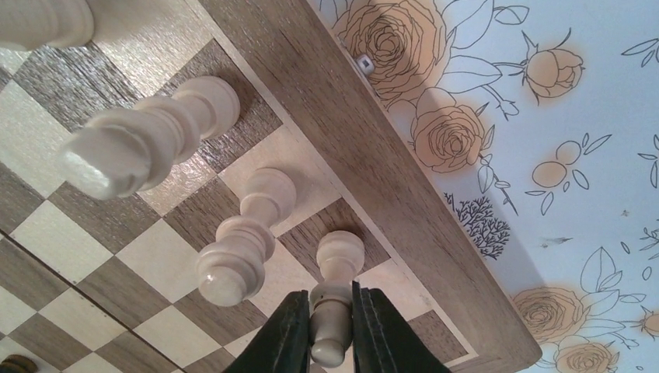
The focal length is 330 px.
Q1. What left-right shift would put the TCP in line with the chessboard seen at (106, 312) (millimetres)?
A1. 102 to the left

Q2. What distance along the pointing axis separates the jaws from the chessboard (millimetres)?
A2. 34

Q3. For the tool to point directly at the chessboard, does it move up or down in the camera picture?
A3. down

